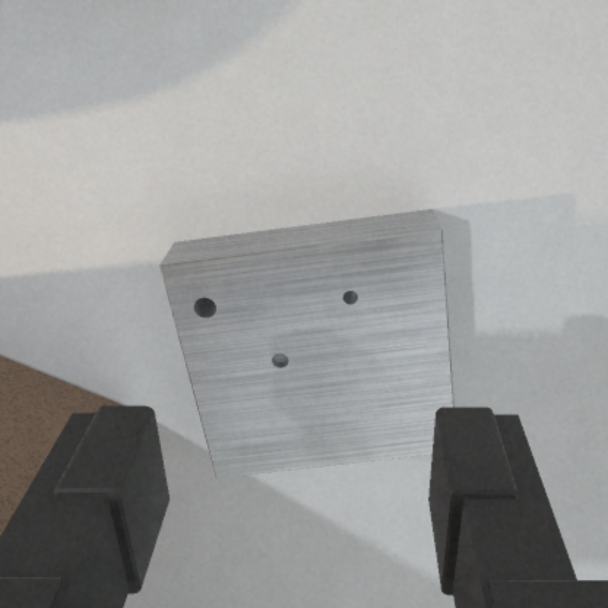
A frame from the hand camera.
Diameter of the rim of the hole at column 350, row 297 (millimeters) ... 4 millimetres
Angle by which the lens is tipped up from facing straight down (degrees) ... 24 degrees
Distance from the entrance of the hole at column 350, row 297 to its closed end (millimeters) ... 5 millimetres
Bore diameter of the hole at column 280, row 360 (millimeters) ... 5 millimetres
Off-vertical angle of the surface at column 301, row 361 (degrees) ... 90 degrees
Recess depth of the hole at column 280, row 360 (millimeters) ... 3 millimetres
